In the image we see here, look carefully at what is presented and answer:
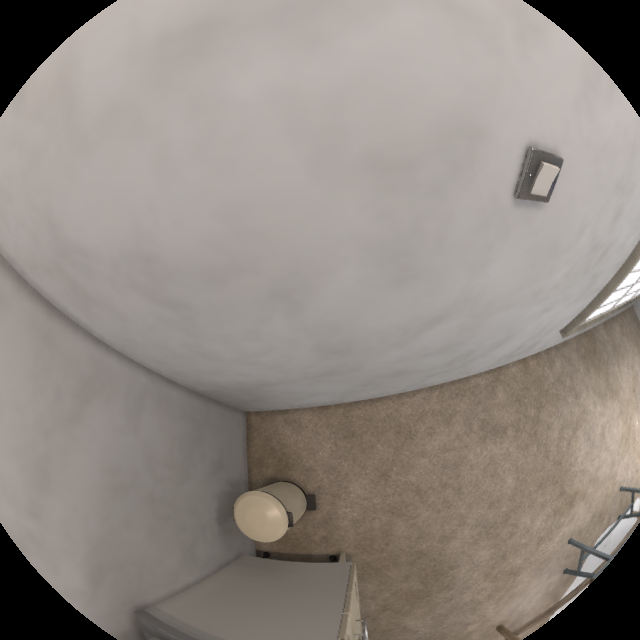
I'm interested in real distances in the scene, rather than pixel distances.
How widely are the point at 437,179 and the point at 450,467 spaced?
1.31 m

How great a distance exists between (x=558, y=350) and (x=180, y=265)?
213.1 cm

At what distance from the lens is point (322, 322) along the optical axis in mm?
461

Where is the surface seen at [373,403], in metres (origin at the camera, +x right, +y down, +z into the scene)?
(0.296, 0.463, 1.184)

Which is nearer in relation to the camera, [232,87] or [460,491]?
[232,87]

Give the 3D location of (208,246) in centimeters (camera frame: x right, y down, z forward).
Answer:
(-14.9, -9.8, 27.0)

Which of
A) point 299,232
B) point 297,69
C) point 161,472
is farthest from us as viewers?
point 161,472

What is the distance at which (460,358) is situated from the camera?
796 millimetres

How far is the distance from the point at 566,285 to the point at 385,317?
0.65m

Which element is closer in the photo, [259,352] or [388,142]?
[388,142]

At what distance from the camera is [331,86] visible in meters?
0.12

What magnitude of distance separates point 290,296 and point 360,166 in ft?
0.78

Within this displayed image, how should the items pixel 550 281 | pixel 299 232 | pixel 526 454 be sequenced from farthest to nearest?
pixel 526 454 > pixel 550 281 > pixel 299 232

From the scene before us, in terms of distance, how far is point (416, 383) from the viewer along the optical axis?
1037 mm

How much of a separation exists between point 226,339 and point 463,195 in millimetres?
520

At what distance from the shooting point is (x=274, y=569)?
1.878 ft

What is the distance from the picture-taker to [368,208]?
247 mm

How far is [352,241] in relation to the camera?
291 mm

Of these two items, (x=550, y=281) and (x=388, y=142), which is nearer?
(x=388, y=142)

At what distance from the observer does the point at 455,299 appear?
1.409 ft

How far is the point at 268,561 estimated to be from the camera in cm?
64.7

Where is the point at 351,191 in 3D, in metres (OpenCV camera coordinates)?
(0.035, -0.144, 0.227)

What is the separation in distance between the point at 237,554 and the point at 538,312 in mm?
1693
